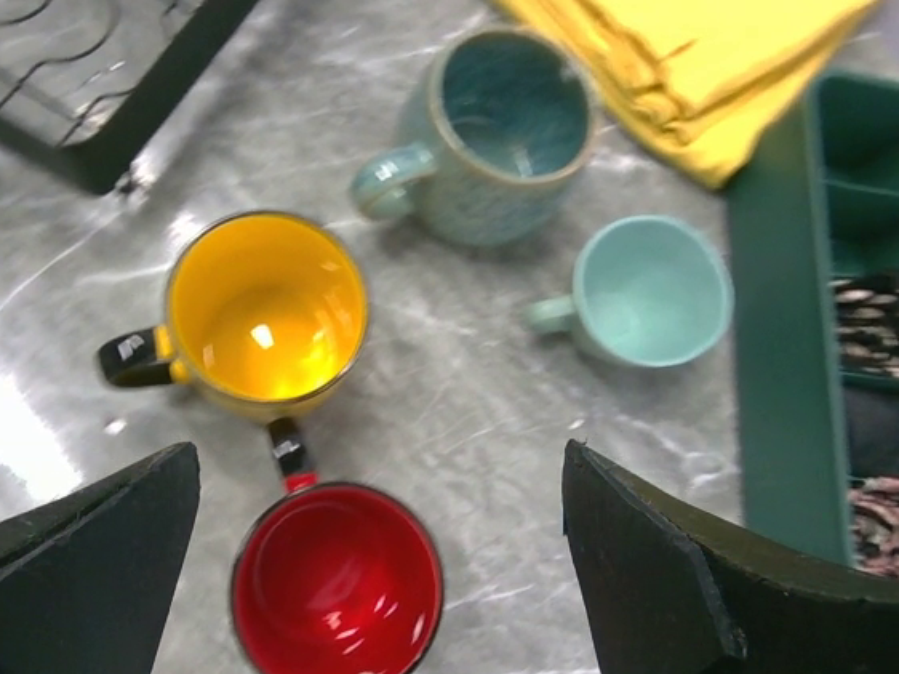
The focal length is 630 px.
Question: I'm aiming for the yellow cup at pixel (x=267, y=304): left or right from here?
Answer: Going by the photo, left.

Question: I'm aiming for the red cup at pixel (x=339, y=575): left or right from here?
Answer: Going by the photo, left.

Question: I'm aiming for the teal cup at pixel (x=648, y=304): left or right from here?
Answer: Going by the photo, right.

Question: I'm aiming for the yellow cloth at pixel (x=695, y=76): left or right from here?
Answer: Going by the photo, right.

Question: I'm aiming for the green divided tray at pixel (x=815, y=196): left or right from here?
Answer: Going by the photo, right.

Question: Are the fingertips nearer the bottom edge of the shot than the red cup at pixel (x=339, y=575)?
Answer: No.

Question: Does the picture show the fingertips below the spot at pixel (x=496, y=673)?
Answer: No.

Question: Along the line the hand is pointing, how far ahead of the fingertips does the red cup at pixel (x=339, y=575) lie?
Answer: 5.3 cm along the approach axis.

